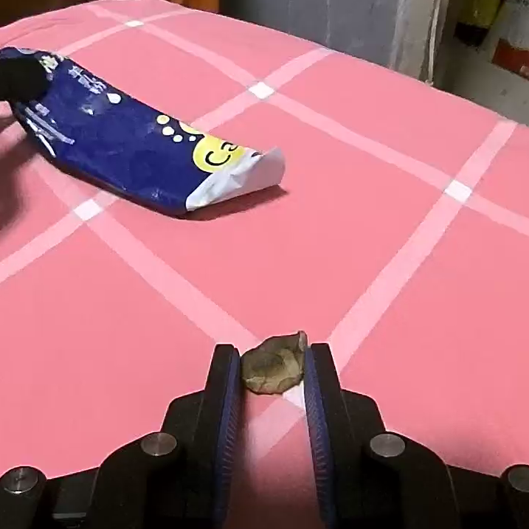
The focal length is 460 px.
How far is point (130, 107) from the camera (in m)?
0.184
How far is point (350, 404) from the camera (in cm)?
8.9
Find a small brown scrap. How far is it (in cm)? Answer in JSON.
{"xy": [273, 361], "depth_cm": 12.2}
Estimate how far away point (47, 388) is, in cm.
11.8
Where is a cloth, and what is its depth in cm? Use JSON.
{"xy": [491, 281], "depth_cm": 14.1}
